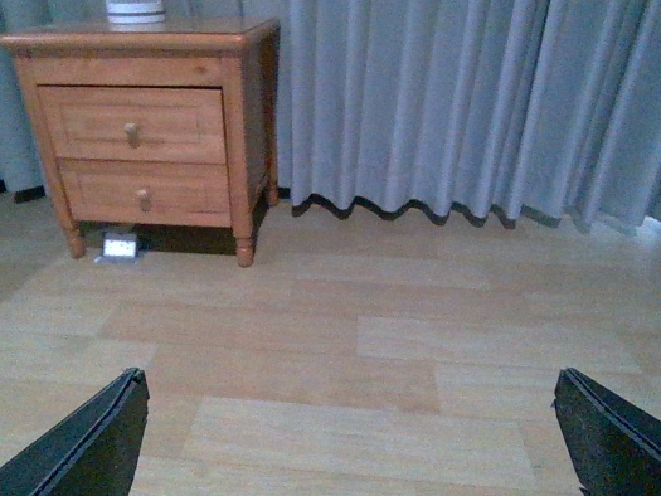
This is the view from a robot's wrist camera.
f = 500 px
Prompt: Is the gap between the camera and the spot at pixel (562, 191) smaller than 1900 millimeters? True or false?
Response: True.

Prompt: Depth of the spot at pixel (222, 340) from the viewer in mm? Reply in plain English.
Response: 938 millimeters from the camera.

Prompt: what depth is the spot at pixel (642, 490) at
Measure in mm. Reply in plain English.
Response: About 78 millimeters from the camera.

Prompt: what's the real distance the spot at pixel (642, 490) to the spot at pixel (562, 191)
Measure in mm. Reply in plain English.
Response: That's roughly 1069 millimeters.

Prompt: Quick check: how far is the spot at pixel (492, 234) from the spot at pixel (185, 203) in mm? Reply in plain English.
Response: Around 735 millimeters.

